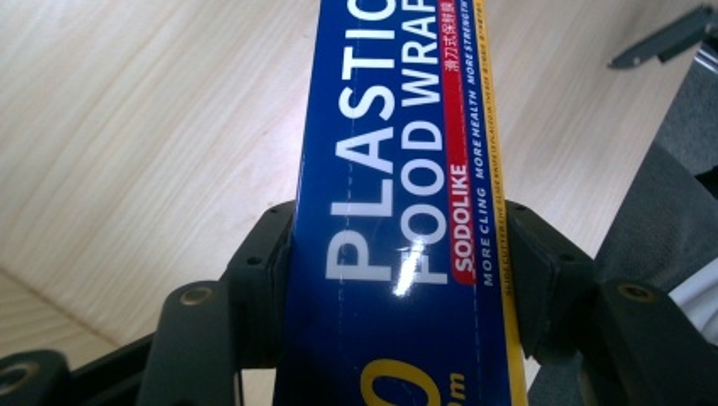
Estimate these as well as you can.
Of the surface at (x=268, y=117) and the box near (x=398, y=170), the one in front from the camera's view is the box near (x=398, y=170).
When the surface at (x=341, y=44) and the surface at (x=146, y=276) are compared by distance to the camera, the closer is the surface at (x=341, y=44).
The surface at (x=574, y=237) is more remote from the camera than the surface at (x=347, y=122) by 180 mm.
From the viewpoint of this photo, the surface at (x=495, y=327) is 80 mm away.
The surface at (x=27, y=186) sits 241 mm from the camera.
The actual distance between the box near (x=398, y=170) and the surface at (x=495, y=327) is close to 43 mm.
